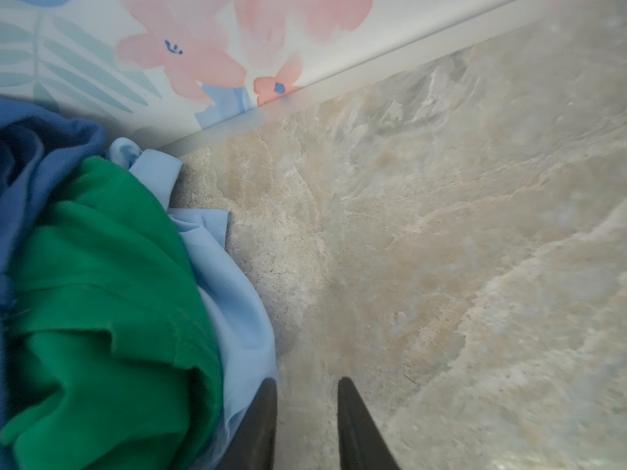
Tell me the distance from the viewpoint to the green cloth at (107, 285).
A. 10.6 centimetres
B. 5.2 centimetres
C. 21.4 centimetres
A.

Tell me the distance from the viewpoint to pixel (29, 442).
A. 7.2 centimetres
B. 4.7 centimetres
A.

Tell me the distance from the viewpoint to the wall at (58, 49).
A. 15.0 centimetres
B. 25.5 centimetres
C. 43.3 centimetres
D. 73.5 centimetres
A.

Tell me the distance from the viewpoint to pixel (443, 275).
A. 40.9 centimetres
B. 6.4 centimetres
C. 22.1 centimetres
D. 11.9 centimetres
D.

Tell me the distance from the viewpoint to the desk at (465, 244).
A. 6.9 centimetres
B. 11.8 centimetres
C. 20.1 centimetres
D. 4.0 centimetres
B.

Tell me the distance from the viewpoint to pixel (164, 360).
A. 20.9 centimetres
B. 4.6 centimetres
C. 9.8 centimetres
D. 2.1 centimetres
C.

